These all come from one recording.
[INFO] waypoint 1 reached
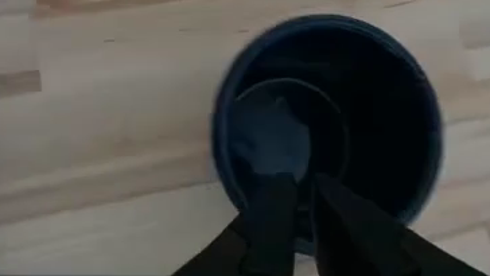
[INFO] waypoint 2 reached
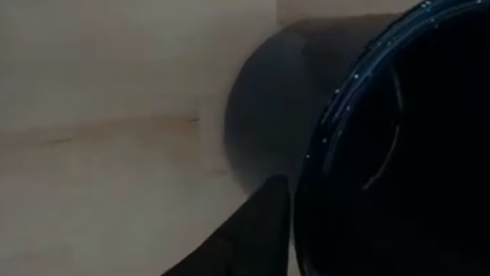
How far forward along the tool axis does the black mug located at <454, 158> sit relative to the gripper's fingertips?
6.5 centimetres

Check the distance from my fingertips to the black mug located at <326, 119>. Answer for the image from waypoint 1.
16.4 centimetres

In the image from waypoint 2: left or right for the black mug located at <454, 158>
right

